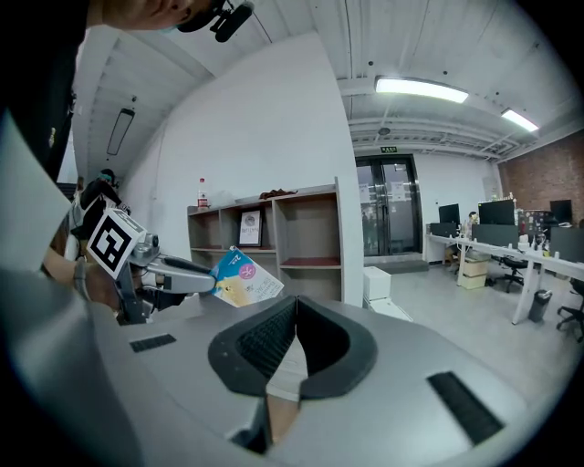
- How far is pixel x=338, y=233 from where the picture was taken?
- About 614 mm
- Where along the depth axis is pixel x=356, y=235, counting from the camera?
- About 593 mm
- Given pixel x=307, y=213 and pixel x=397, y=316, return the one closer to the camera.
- Pixel x=307, y=213
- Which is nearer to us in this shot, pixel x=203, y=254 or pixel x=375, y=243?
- Pixel x=203, y=254
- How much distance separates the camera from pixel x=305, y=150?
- About 644 mm
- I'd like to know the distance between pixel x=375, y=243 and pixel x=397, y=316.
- About 2364 mm
